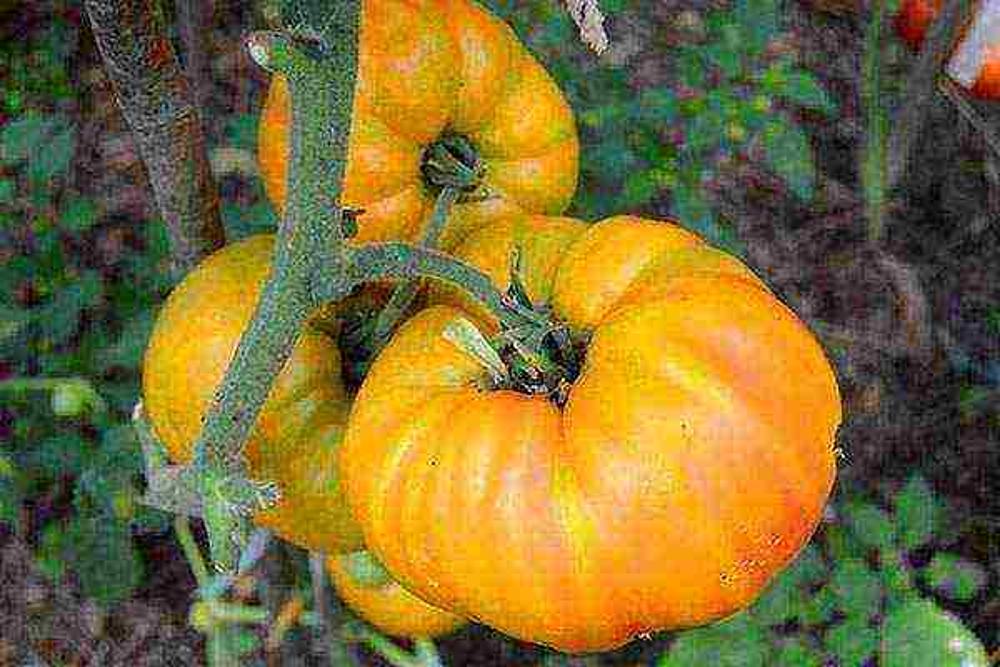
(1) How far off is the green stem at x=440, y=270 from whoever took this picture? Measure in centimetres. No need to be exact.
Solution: 46 centimetres
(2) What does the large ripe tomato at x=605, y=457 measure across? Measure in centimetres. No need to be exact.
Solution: 11 centimetres
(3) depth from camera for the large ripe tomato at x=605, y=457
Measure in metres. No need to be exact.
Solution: 0.43 metres
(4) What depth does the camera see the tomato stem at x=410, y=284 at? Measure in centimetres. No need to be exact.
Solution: 50 centimetres
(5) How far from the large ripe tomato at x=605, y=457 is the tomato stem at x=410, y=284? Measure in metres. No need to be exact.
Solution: 0.09 metres
